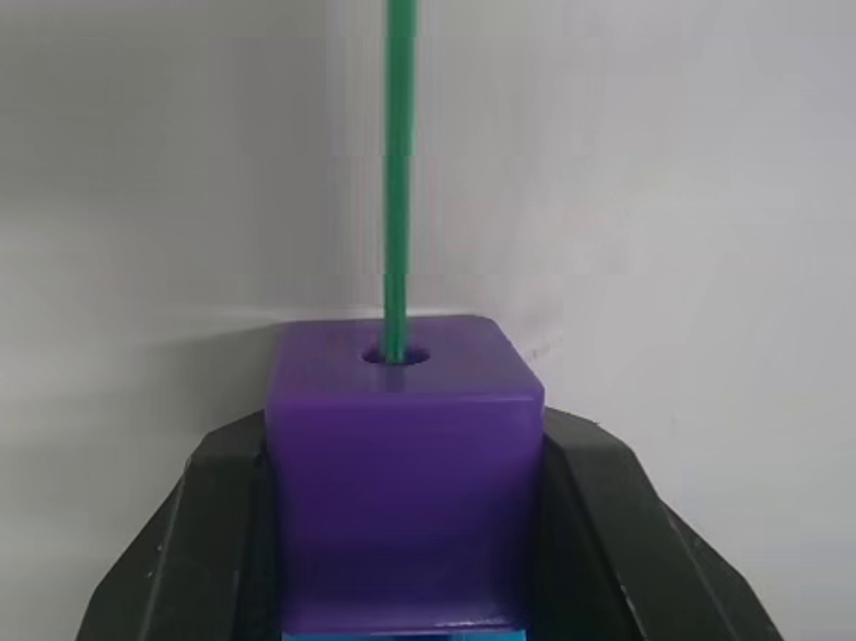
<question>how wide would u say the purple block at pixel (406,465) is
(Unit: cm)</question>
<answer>2.7 centimeters</answer>
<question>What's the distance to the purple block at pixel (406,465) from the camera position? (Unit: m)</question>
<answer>Roughly 0.075 meters from the viewpoint.</answer>
